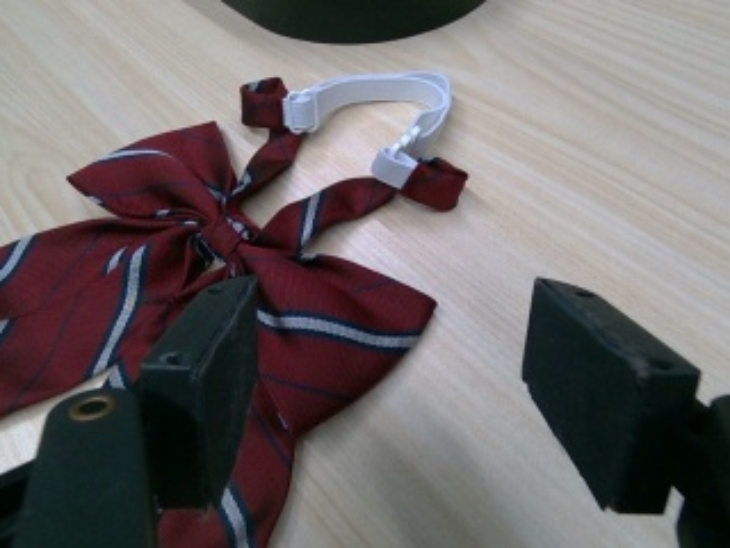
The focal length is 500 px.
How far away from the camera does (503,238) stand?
0.548 ft

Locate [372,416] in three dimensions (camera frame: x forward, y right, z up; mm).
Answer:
(138, 2, -40)

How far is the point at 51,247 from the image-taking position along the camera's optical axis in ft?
0.537

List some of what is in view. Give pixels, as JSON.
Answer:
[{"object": "bow tie", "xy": [204, 275]}]

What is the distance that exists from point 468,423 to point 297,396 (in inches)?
1.85

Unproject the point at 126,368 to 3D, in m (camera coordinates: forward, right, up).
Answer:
(0.145, -0.071, -0.028)

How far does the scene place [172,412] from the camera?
0.211ft

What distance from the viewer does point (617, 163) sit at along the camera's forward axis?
18.2cm

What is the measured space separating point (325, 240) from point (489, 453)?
84mm

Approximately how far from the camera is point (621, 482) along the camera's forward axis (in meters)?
0.071

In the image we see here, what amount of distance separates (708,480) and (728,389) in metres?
0.093

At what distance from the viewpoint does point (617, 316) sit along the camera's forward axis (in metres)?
0.082

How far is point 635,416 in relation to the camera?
6.8cm

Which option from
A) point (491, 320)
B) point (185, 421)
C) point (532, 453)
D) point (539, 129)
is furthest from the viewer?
point (539, 129)

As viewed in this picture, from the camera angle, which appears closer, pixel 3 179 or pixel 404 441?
pixel 404 441

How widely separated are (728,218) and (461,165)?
0.089 metres

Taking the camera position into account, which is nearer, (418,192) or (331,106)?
(418,192)

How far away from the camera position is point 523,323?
0.151 meters
